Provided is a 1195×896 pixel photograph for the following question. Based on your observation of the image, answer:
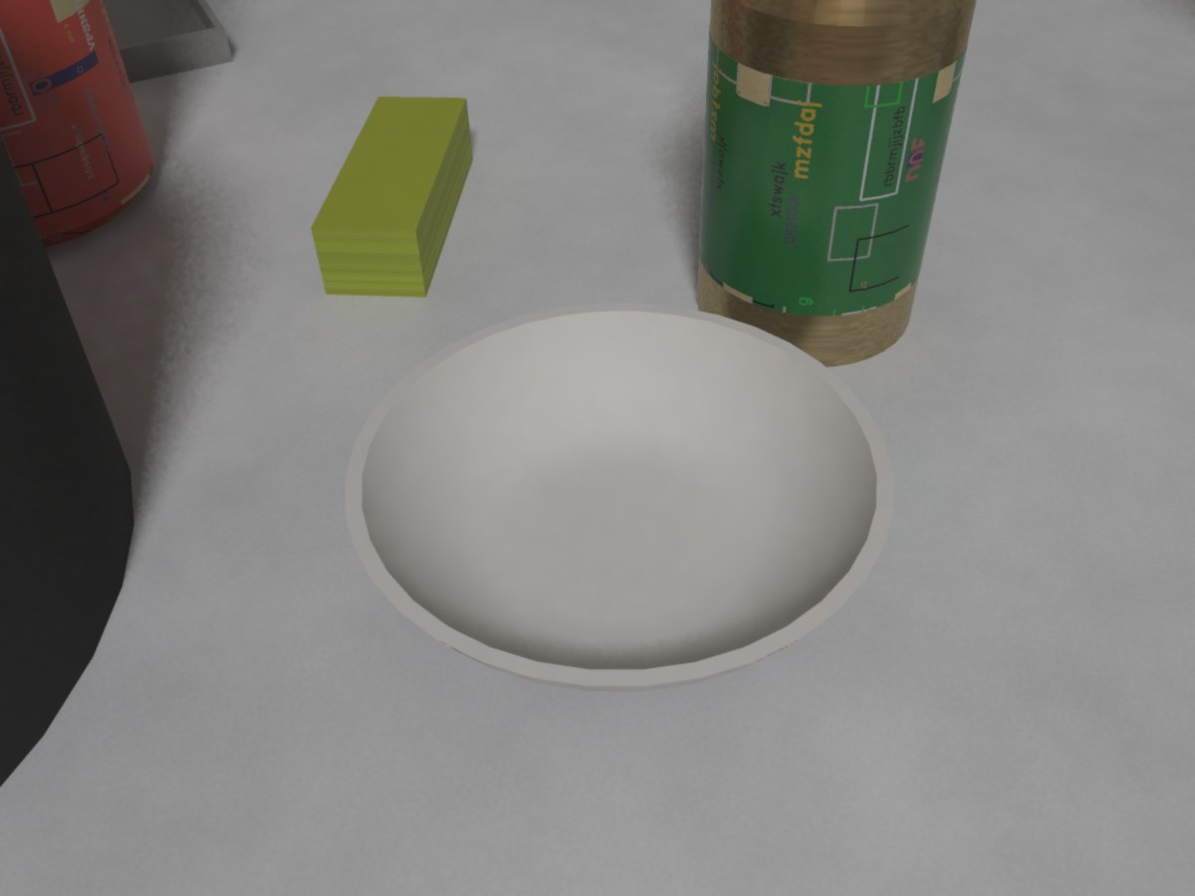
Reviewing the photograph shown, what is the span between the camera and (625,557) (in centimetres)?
21.3

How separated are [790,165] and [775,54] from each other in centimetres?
2.3

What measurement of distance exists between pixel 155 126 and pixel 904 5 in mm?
255

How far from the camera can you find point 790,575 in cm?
20.3

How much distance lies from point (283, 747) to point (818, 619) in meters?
0.093

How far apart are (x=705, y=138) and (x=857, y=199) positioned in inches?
1.55

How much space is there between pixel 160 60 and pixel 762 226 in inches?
9.99

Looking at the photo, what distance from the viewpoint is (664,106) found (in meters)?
0.364

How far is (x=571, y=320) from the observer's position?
23.7cm

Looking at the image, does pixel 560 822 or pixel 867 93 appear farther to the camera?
pixel 867 93

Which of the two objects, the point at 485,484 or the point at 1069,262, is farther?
the point at 1069,262

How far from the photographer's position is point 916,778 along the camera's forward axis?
182 millimetres

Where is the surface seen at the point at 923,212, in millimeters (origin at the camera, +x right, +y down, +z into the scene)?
(72, -52, 244)

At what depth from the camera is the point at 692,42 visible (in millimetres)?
401

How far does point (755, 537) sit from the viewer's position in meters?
0.216

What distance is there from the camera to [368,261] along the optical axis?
28.0 centimetres

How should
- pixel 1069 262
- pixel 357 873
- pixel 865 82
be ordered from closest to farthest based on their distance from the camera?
pixel 357 873 < pixel 865 82 < pixel 1069 262

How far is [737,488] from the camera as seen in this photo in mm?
226

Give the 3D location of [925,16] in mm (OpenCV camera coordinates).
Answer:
(62, -81, 208)

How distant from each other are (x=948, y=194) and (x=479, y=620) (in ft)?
0.662

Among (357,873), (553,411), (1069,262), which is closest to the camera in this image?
(357,873)

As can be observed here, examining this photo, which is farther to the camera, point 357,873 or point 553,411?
point 553,411

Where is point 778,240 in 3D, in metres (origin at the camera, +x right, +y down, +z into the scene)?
(0.039, -0.045, 0.241)
